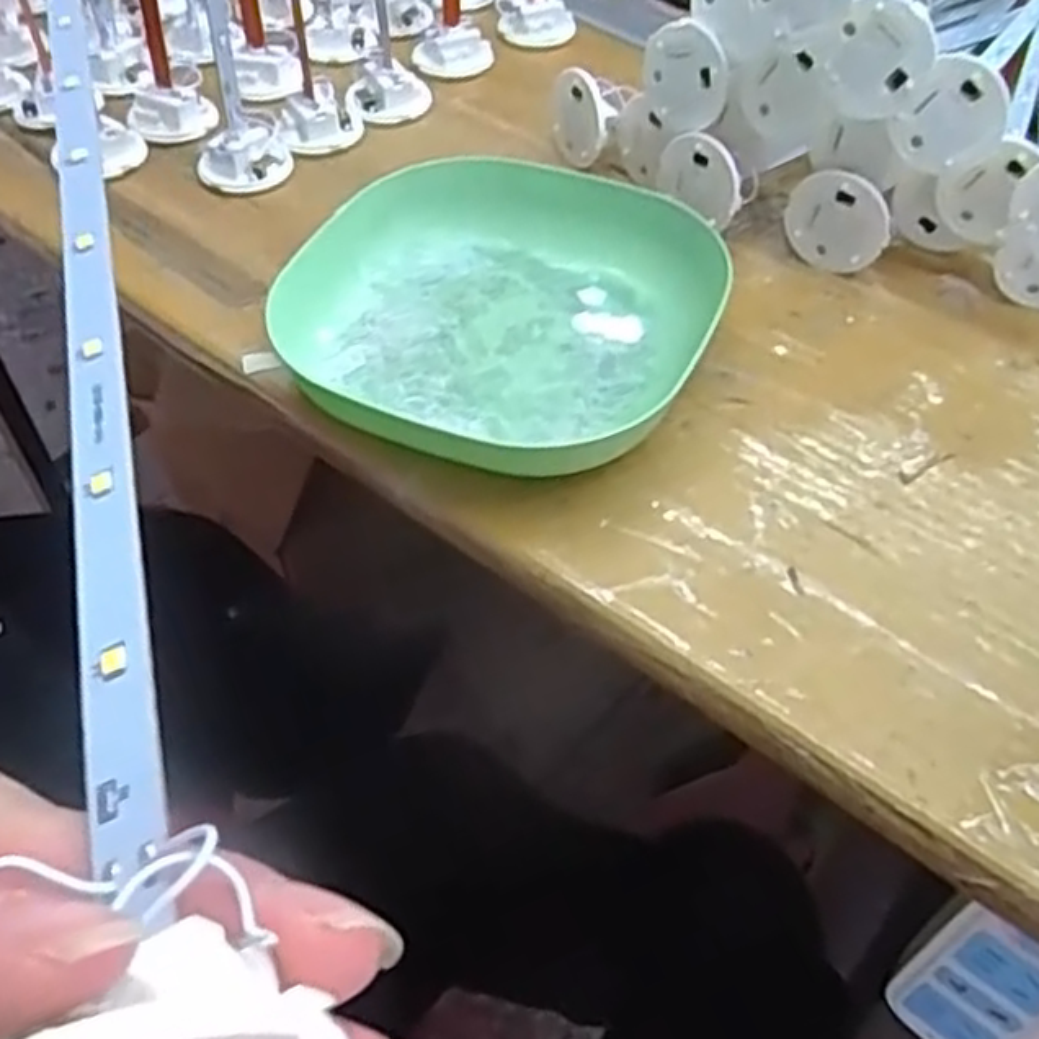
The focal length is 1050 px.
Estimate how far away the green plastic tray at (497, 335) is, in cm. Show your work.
Edge pixels: (265, 314), (724, 314)
Real span: about 16.1 cm
Span in pixels = 724 - 265 = 459 px
Depth = focal length * real span / span in pixels = 1050 * 16.1 / 459 = 36.8 cm
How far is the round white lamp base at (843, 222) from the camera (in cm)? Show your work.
Edge pixels: (783, 221), (890, 221)
Real span: about 4.0 cm
Span in pixels = 890 - 783 = 107 px
Depth = focal length * real span / span in pixels = 1050 * 4.0 / 107 = 39.3 cm
